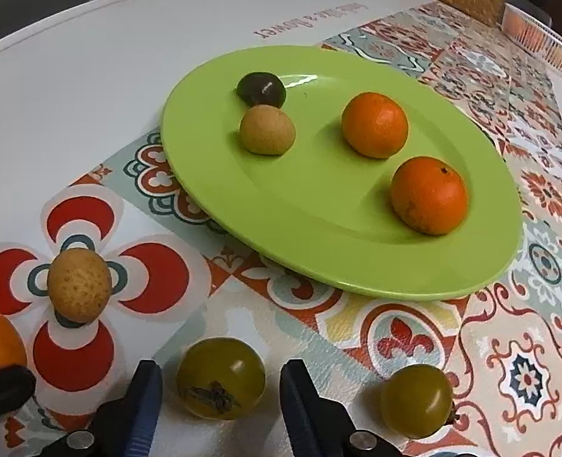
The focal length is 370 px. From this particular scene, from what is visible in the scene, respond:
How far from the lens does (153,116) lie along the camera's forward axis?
219mm

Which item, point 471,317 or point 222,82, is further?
point 222,82

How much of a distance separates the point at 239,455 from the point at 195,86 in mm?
196

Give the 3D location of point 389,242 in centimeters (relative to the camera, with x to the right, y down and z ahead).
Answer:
(5.2, 0.6, 17.3)

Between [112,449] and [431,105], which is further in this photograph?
[431,105]

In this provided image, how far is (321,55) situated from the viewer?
26.8cm

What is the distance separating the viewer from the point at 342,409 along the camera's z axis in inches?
3.55

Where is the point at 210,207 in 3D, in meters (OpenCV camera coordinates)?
(-0.028, -0.009, 0.148)

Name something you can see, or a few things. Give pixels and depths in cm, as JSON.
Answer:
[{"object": "tan fruit", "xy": [80, 284], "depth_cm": 11.6}, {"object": "green plate", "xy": [313, 222], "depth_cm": 16.5}]

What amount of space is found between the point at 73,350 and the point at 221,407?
0.06m

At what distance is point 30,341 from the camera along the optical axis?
0.12 m

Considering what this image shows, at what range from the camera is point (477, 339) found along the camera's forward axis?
0.15m

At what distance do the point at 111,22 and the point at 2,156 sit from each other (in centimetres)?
23.4

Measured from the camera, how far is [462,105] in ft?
1.02

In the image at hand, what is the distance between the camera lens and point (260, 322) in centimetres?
14.2

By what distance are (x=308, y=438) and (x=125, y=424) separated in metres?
0.04

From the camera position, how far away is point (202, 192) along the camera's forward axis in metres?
0.15
